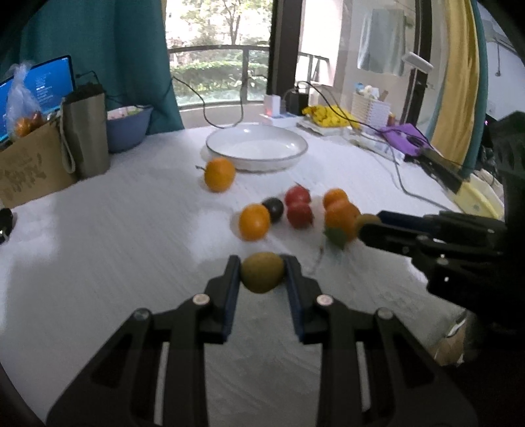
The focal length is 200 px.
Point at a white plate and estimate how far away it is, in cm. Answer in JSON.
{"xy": [254, 147], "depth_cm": 36.5}
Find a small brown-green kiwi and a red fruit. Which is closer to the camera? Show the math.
Small brown-green kiwi: pixel (263, 269), depth ~ 10.7 cm
Red fruit: pixel (299, 215), depth ~ 20.6 cm
Compare the depths: 10.7 < 20.6
Closer: small brown-green kiwi
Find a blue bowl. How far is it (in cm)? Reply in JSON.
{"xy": [126, 132], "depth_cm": 32.0}
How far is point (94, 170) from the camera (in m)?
0.26
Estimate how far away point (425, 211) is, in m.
0.26
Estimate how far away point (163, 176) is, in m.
0.28
